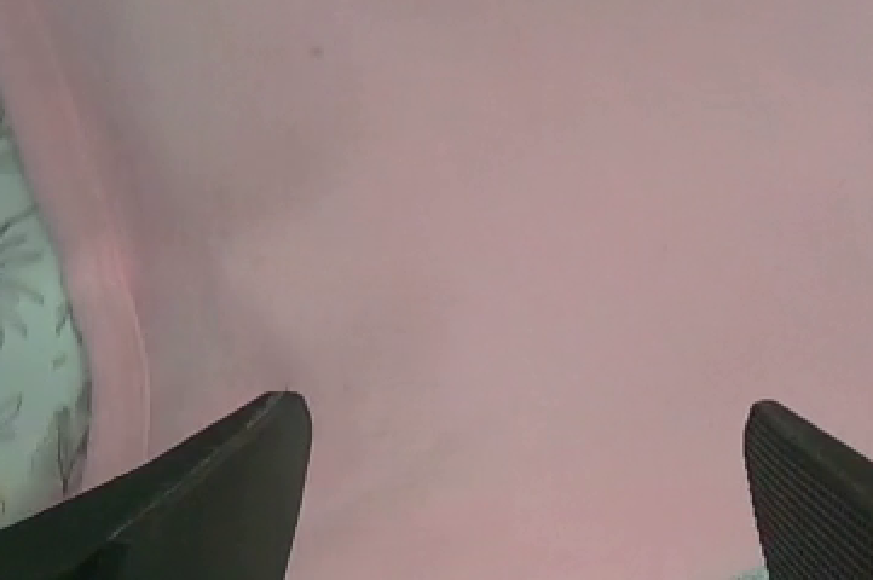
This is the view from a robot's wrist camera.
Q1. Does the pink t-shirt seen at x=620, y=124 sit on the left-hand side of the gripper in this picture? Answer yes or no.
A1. no

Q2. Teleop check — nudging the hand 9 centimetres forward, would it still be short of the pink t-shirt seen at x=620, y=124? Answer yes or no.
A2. yes

